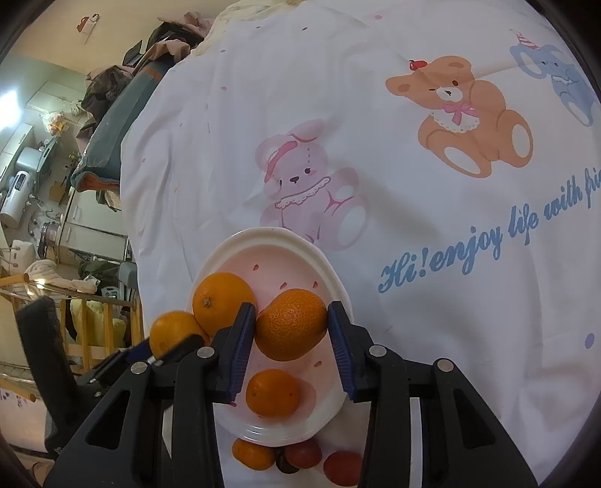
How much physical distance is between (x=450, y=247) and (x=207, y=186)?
0.904ft

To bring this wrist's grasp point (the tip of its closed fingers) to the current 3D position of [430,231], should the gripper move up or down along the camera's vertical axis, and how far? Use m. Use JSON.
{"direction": "up", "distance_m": 0.048}

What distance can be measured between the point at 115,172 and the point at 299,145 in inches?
15.53

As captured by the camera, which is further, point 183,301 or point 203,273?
point 183,301

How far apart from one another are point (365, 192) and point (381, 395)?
0.14 meters

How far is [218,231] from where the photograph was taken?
0.25m

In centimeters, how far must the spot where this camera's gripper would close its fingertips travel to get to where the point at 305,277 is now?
5.6

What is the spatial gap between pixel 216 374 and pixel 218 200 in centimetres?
22.4

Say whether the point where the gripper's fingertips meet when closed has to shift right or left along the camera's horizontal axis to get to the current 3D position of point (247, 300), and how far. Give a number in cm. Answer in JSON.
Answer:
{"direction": "left", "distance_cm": 3.9}

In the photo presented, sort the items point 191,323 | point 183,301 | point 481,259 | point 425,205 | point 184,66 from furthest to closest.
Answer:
point 184,66 > point 183,301 > point 191,323 > point 425,205 > point 481,259

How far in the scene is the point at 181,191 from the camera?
31.9 cm

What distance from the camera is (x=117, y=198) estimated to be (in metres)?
0.63

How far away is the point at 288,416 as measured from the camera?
0.15 meters

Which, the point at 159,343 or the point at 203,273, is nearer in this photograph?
the point at 159,343

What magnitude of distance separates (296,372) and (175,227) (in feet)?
0.83

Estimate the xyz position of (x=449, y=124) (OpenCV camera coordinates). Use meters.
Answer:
(0.119, -0.095, 0.126)

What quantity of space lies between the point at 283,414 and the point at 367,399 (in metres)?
0.12

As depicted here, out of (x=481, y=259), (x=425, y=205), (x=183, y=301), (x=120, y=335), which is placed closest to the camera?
(x=481, y=259)

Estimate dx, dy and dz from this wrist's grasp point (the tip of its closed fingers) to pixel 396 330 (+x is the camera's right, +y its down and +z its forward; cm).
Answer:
(6.7, 1.6, 0.5)

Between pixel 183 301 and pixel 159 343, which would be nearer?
pixel 159 343

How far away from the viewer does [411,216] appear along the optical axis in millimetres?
135

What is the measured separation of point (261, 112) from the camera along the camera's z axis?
260 millimetres

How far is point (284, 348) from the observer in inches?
4.40

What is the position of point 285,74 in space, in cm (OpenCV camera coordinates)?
(-0.8, -24.0, 24.9)

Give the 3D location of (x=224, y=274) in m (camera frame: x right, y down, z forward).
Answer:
(-0.060, 0.022, 0.203)

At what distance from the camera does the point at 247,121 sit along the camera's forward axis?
0.27m

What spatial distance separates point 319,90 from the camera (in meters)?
0.21
